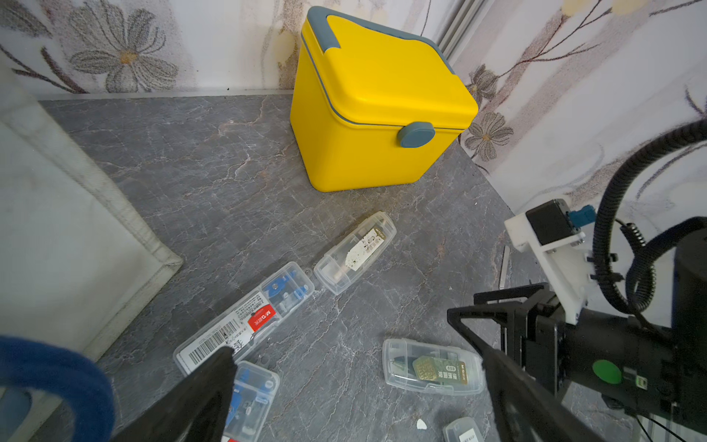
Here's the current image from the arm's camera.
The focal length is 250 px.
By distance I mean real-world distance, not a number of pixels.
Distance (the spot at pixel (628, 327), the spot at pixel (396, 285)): 206 millimetres
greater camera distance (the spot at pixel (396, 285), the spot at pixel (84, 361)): the spot at pixel (396, 285)
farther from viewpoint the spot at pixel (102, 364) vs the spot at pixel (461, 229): the spot at pixel (461, 229)
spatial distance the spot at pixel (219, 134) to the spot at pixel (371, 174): 204 millimetres
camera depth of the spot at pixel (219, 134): 319 millimetres
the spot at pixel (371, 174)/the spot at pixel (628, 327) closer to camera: the spot at pixel (628, 327)
